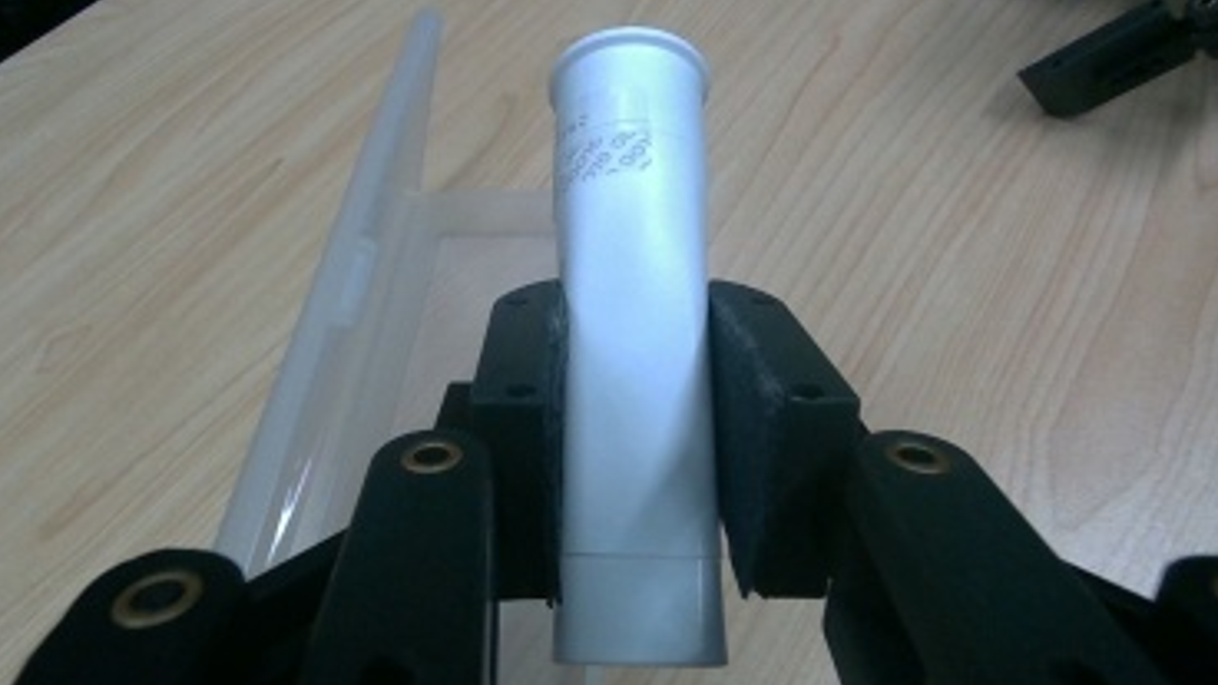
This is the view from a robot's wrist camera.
Quick one: depth of the silvery-white tube near (640, 557)? Round it.
Answer:
9 centimeters
Give me the width of the silvery-white tube near (640, 557), please. Round it.
Answer:
2 centimeters
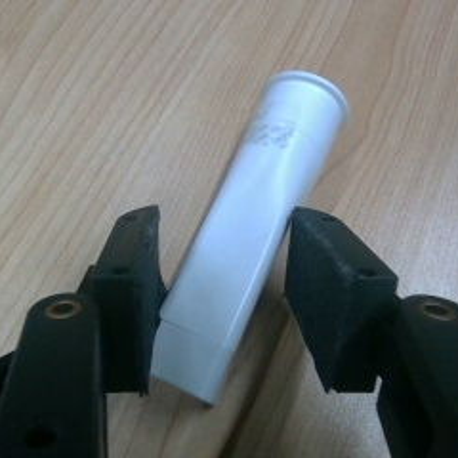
Quick one: depth of the silvery-white tube near (275, 170)? Round it.
Answer:
11 centimeters
